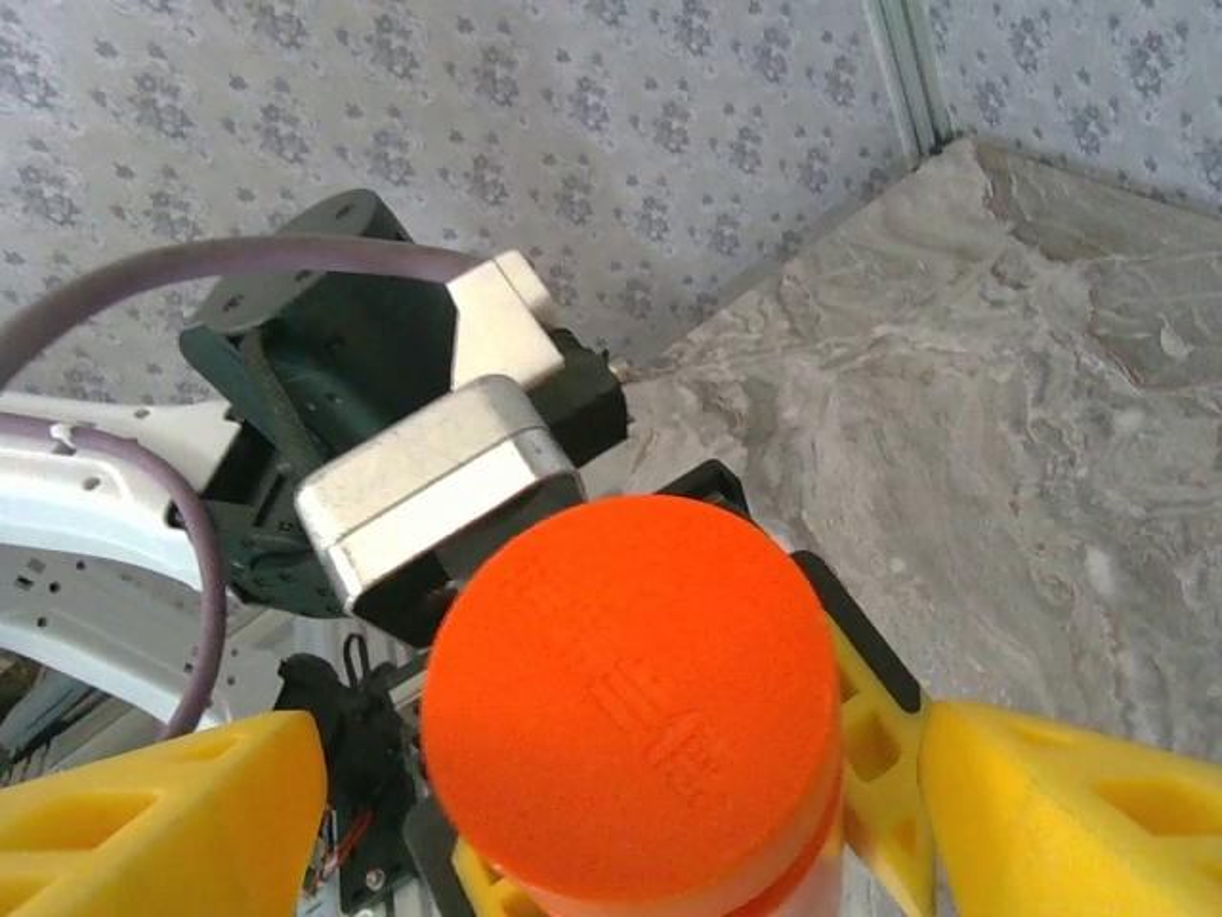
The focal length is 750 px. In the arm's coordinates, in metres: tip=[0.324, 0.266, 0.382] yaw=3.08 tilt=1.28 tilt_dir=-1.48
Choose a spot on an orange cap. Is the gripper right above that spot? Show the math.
Orange cap: at (631, 709)
Where the gripper would land: (622, 741)
Error right in the picture: about 0.008 m
Error up in the picture: about -0.004 m
Picture right, in the arm's axes = (cos(yaw), sin(yaw)) = (cos(3.08), sin(3.08)) = (-0.998, 0.062)
Picture up, in the arm's axes = (-sin(yaw), cos(yaw)) = (-0.062, -0.998)
Move = error right * picture right + error up * picture up = 0.008 * (-0.998, 0.062) + (-0.004) * (-0.062, -0.998) = (-0.008, 0.004) m
Target = tip + move = (0.324, 0.266) + (-0.008, 0.004) = (0.316, 0.270) m
Distance to move = sqrt((-0.008)^2 + 0.004^2) = 0.009 m
Lined up (within 0.02 m)? 0.009 < 0.02, so yes
